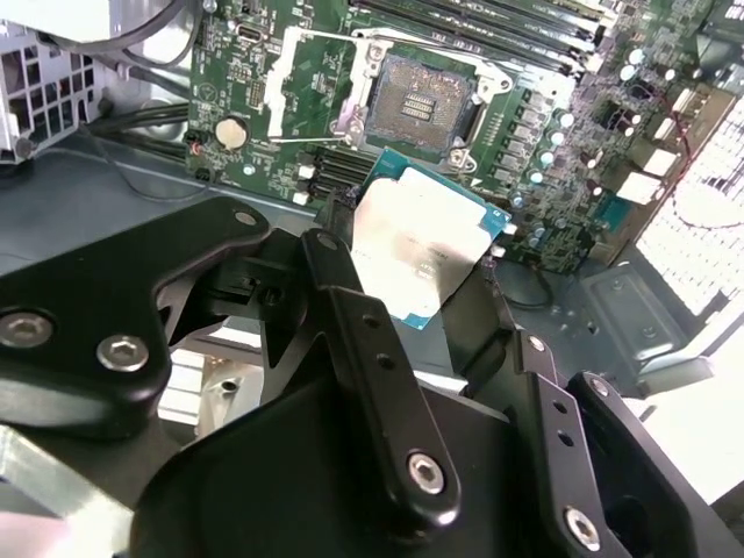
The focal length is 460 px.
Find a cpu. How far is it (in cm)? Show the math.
Pixel: (420, 226)
Edges: (356, 209), (467, 275)
Apparent size = √((467 − 356)² + (275 − 209)²) = 129 px
Real size ≈ 4.2 cm
Distance = focal length × real size ÷ apparent size = 460 × 4.2 ÷ 129 = 15.0 cm
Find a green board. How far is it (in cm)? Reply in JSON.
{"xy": [559, 174], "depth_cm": 31.7}
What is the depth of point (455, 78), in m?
0.282
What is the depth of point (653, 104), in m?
0.283
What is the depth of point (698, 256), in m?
0.254
